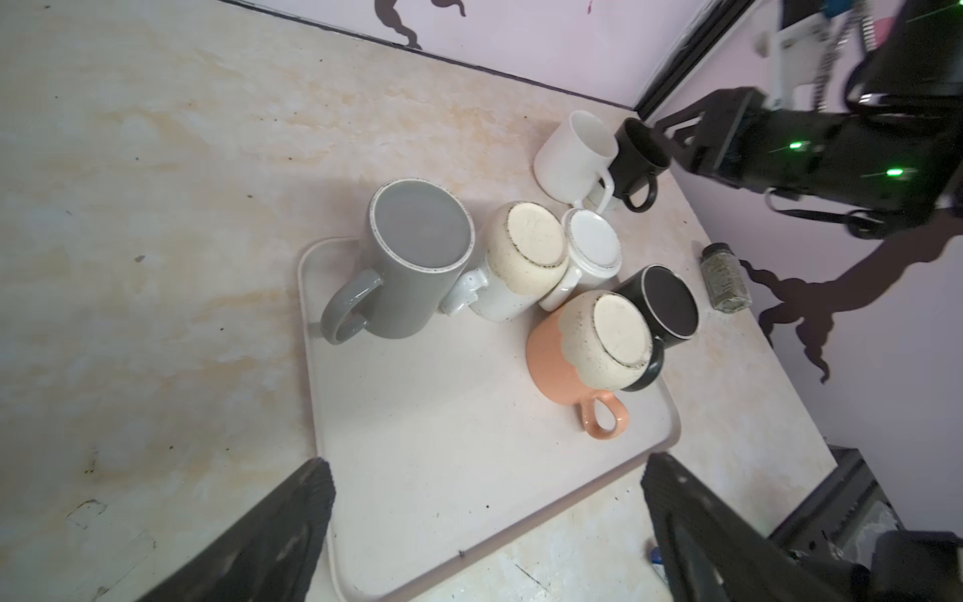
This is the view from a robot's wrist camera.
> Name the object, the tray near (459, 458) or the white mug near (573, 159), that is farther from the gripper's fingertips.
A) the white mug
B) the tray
A)
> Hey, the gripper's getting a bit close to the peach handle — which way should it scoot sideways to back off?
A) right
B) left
B)
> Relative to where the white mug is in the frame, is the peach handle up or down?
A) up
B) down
B)
